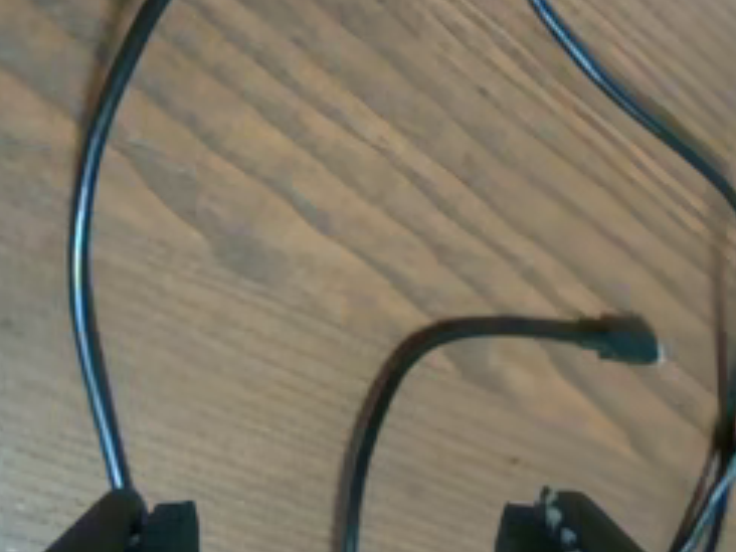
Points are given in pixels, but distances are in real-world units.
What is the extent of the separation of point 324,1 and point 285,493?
135mm

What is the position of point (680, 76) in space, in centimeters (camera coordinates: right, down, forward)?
(10.4, -6.7, 32.5)

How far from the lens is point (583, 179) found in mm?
312

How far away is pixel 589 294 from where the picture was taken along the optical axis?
32.4 cm

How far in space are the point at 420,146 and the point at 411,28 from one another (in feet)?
0.108

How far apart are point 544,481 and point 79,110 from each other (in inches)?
7.72

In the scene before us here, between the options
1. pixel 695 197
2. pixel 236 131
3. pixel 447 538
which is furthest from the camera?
pixel 695 197

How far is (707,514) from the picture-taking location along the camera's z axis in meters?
0.378

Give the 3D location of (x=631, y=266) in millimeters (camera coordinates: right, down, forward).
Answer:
(88, -4, 332)

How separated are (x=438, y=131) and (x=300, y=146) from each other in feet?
0.146

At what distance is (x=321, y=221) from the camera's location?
0.870 feet

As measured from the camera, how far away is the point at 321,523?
0.287 meters

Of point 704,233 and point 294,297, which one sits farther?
point 704,233

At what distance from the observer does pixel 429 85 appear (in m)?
0.274

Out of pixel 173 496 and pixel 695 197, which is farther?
pixel 695 197

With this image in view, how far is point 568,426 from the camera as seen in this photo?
332mm

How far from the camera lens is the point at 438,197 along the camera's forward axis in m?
0.284

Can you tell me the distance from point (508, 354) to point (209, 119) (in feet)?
0.411

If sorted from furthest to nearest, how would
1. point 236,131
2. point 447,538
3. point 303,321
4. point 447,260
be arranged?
1. point 447,538
2. point 447,260
3. point 303,321
4. point 236,131

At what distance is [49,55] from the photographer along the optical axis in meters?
0.218

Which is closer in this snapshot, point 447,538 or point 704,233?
point 447,538

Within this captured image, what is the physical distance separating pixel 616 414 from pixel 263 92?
0.573ft

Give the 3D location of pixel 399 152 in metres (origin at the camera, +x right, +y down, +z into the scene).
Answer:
(0.009, -0.035, 0.274)
